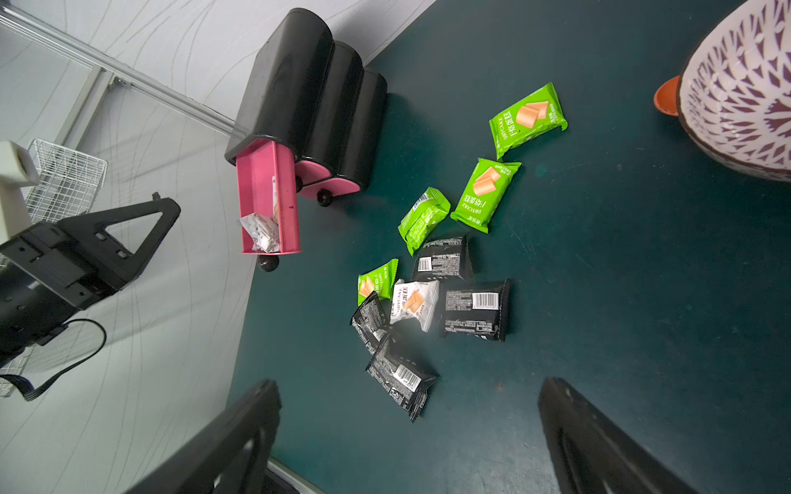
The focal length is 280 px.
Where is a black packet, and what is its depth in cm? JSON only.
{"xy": [473, 302], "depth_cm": 28.2}
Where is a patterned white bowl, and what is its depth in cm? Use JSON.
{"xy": [729, 55], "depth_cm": 17.3}
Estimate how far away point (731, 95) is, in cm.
17.3
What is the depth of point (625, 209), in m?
0.23
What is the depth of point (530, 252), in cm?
27.1
